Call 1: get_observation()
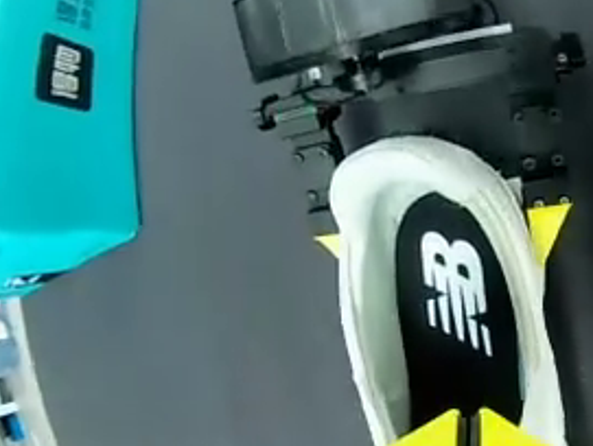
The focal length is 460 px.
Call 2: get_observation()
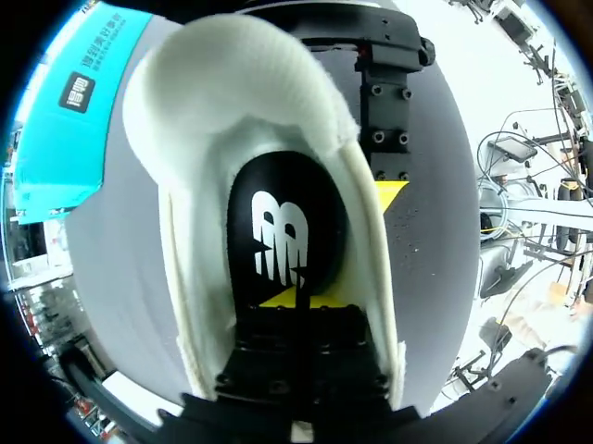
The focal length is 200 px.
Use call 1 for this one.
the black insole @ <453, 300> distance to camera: 20 cm
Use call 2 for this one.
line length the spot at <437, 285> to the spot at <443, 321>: 5 cm
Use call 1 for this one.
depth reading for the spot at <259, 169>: 31 cm
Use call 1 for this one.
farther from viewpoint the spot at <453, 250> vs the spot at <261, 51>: The spot at <453, 250>
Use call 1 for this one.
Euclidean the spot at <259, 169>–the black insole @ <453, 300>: 16 cm
